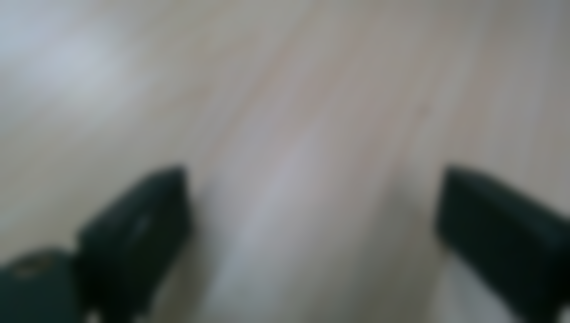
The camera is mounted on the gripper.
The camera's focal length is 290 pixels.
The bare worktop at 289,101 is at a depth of 5.1 in.
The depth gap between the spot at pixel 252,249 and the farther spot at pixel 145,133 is 0.8 in.
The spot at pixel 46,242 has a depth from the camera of 4.0 in.
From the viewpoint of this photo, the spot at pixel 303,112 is 5.0 in away.
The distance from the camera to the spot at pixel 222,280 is 3.8 in.
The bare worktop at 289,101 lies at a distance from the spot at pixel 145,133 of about 2.5 in.
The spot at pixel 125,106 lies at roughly 5.1 in from the camera.
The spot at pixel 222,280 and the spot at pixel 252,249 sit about 0.5 in from each other.
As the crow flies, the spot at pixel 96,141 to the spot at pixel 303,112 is 3.5 in.
